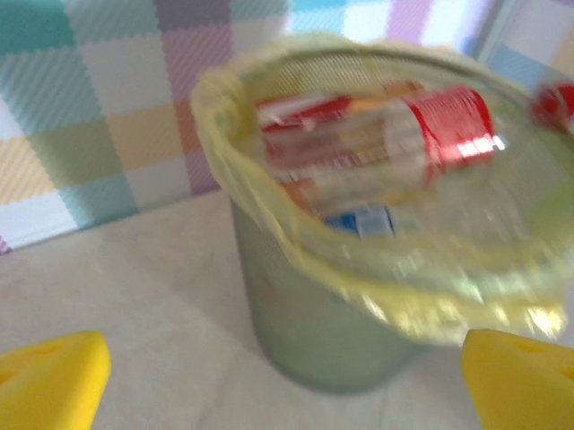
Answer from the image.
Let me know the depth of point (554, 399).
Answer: approx. 6.3 cm
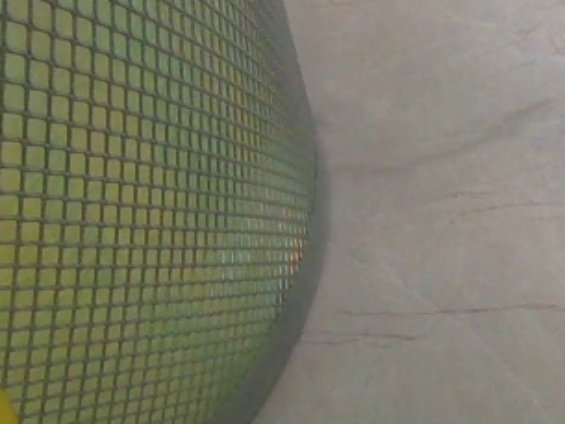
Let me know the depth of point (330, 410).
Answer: approx. 17.5 cm
